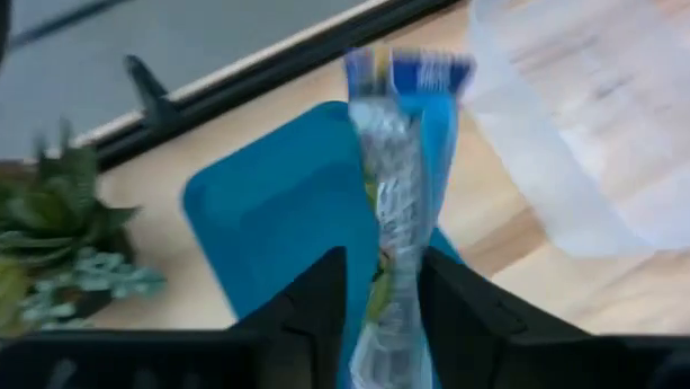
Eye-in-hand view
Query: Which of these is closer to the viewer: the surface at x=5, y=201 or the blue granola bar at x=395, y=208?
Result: The blue granola bar at x=395, y=208.
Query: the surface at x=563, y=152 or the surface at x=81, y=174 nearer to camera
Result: The surface at x=81, y=174.
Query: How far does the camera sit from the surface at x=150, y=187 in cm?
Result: 30.1cm.
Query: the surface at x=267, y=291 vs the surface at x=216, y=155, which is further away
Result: The surface at x=216, y=155.
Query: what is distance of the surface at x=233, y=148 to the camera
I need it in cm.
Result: 30.8cm.
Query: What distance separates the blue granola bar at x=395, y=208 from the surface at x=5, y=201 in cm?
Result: 21.2cm.
